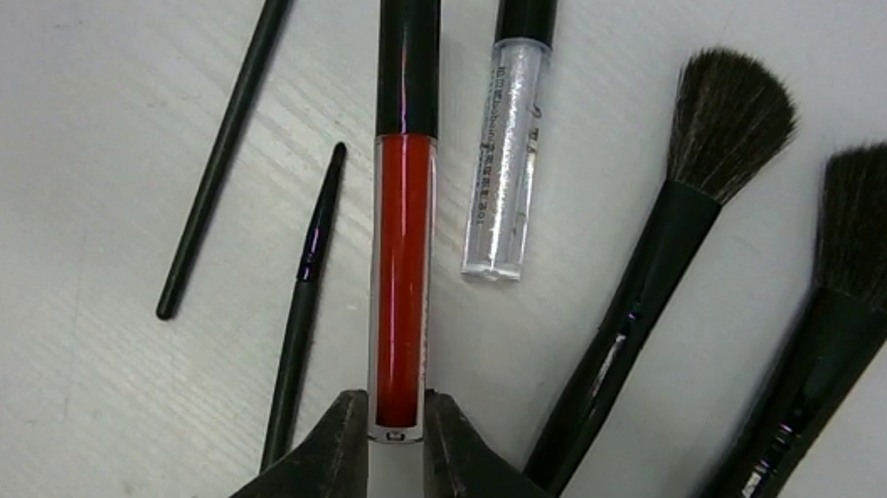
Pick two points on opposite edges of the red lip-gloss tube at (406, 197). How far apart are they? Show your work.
Physical size ≈ 1.2 cm
Endpoints: (375, 196), (432, 198)
Size in the image = √((432 - 375)² + (198 - 196)²) = 57 px
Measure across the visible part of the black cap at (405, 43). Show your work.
Physical size ≈ 1.2 cm
Endpoints: (378, 43), (437, 45)
Size in the image = √((437 - 378)² + (45 - 43)²) = 59 px
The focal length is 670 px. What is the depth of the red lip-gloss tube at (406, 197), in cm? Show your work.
Distance = focal length × physical size / size in the image = 670 × 1.2 / 57 = 14.1 cm
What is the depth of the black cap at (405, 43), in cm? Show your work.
Distance = focal length × physical size / size in the image = 670 × 1.2 / 59 = 13.6 cm
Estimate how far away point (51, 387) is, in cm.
16.8
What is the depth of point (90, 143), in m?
0.169
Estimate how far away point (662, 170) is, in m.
0.163
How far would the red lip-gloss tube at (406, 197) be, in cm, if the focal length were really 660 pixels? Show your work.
Distance = focal length × physical size / size in the image = 660 × 1.2 / 57 = 13.9 cm
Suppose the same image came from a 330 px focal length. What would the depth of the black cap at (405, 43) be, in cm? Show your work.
Distance = focal length × physical size / size in the image = 330 × 1.2 / 59 = 6.7 cm
